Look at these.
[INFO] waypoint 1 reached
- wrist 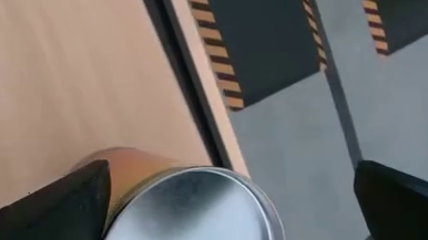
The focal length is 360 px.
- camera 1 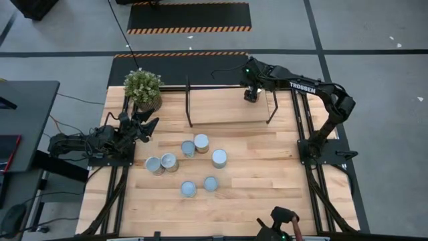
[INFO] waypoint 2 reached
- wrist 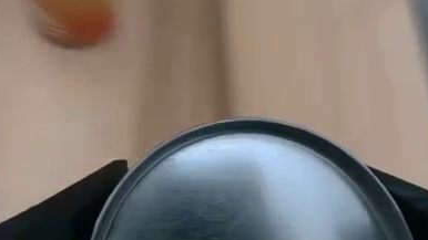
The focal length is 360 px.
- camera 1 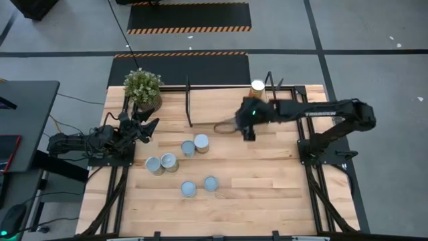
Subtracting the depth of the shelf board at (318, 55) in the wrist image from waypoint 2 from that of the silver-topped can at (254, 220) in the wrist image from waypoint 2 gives -8.2 inches.
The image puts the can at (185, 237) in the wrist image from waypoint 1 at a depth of 5.1 inches.
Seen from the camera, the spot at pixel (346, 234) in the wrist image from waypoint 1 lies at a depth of 59.0 inches.
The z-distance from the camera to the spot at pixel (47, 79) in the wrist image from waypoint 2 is 10.3 inches.
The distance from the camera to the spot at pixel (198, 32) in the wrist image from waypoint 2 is 12.3 inches.
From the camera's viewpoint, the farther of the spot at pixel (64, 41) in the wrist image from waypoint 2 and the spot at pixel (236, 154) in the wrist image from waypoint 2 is the spot at pixel (64, 41) in the wrist image from waypoint 2.
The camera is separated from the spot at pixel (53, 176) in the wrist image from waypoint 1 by 7.1 inches.
